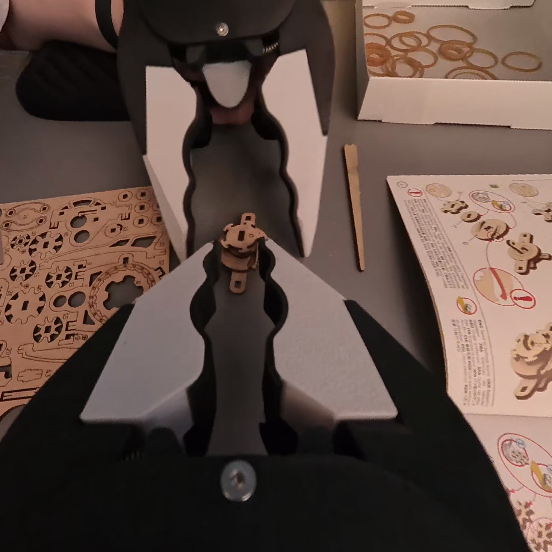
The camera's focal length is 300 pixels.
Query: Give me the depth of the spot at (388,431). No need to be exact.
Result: 6 centimeters
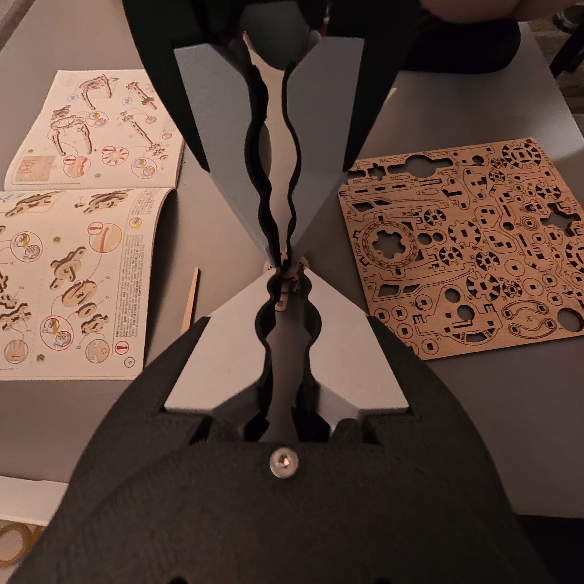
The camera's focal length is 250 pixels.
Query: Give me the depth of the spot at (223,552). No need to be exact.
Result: 4 centimeters
